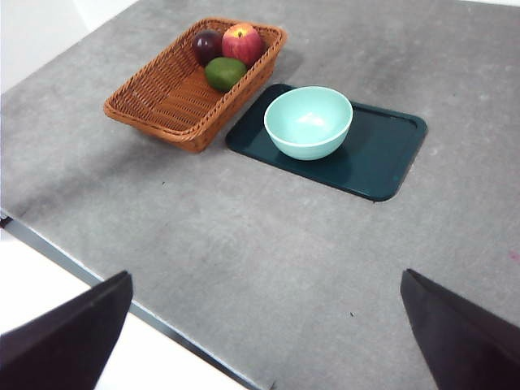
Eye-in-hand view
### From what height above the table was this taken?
39.4 centimeters

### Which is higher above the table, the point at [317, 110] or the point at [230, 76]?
the point at [230, 76]

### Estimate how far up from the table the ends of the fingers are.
27.9 centimeters

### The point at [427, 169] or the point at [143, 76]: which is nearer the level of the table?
the point at [427, 169]

